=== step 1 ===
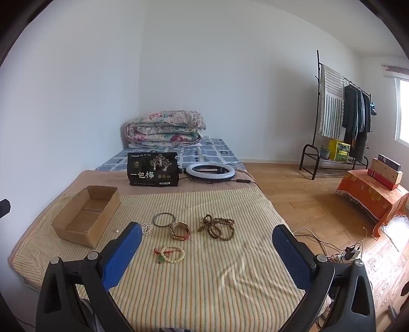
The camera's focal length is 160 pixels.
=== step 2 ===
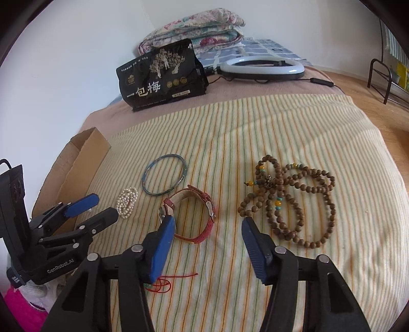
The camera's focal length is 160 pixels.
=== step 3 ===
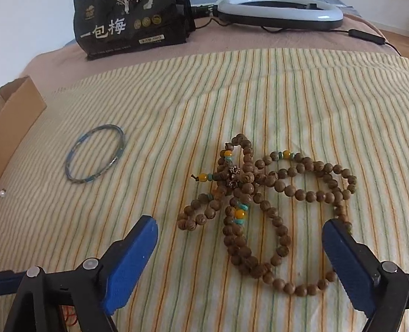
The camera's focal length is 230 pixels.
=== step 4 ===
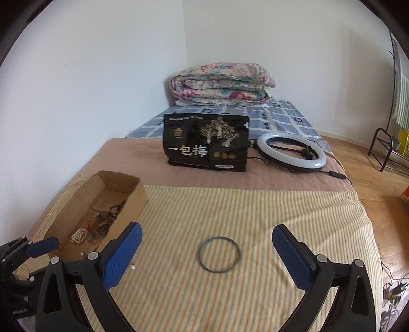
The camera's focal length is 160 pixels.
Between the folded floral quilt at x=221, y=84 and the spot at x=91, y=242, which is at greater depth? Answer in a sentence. I'd go with the folded floral quilt at x=221, y=84.
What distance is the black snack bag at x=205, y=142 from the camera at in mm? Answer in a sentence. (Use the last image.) It's 406 mm away.
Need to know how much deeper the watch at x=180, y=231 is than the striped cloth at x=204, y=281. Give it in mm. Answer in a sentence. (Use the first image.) The watch at x=180, y=231 is farther by 147 mm.
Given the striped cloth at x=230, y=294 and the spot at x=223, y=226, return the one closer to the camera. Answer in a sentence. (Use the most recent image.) That would be the striped cloth at x=230, y=294.
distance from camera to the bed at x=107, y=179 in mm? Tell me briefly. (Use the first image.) 718 mm, roughly.
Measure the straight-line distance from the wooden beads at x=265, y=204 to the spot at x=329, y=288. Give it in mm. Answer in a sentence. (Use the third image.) They're about 65 mm apart.
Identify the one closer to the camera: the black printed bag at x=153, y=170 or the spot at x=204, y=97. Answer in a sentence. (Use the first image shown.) The nearer one is the black printed bag at x=153, y=170.
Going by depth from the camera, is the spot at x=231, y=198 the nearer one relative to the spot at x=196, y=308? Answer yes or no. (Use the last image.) No
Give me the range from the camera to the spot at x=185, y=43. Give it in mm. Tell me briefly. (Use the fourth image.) Estimated at 1129 mm.
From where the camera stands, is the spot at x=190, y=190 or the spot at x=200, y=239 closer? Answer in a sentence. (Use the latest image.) The spot at x=200, y=239 is the nearer one.
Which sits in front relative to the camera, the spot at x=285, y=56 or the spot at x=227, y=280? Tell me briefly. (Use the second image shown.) The spot at x=227, y=280.
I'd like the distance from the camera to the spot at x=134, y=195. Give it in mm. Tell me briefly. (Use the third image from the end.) Roughly 208 mm.
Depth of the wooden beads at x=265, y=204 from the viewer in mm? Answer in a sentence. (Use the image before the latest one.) I'd say 133 mm.
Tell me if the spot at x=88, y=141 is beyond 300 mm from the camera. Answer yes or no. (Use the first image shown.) Yes
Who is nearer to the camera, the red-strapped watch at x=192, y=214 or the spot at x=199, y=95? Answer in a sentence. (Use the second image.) The nearer one is the red-strapped watch at x=192, y=214.
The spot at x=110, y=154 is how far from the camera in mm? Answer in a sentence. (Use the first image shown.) I'd estimate 1098 mm.
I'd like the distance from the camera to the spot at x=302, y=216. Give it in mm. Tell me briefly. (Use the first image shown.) 1003 mm from the camera.
